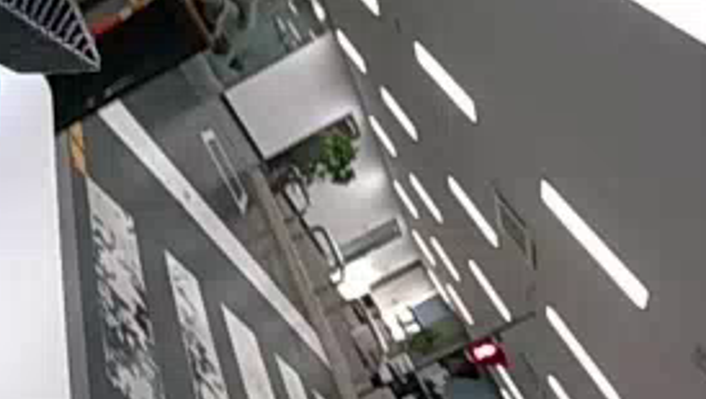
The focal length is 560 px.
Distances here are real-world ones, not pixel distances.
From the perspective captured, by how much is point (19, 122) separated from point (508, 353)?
6.94m

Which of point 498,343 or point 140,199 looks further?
point 498,343

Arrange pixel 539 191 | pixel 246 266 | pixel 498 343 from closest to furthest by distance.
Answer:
pixel 539 191
pixel 246 266
pixel 498 343

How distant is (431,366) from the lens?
23.340 feet

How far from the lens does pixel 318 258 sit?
24.633 feet

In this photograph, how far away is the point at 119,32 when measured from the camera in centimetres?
177.9

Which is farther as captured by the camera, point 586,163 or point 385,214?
point 385,214

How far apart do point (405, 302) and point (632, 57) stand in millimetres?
4993

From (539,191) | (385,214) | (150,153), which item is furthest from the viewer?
(385,214)

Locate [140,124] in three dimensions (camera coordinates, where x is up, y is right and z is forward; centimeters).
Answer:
(57.6, -164.6, 424.1)

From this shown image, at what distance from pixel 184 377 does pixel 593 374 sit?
3.86 m

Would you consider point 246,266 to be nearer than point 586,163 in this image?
No

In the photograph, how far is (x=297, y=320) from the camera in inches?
231.76

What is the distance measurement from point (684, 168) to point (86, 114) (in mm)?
2833

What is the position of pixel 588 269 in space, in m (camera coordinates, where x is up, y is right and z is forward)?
(-0.541, 1.792, 4.408)

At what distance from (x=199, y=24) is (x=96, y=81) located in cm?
38.0

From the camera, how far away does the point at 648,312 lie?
388.1 centimetres

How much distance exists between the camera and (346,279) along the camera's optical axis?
7502 millimetres

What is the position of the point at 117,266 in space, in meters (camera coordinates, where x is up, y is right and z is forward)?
(-0.320, -1.130, 2.575)

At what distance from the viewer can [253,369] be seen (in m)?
3.68

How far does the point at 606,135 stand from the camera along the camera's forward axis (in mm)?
3475

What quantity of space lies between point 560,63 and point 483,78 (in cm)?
107.3

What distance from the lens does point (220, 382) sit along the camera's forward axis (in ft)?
9.87
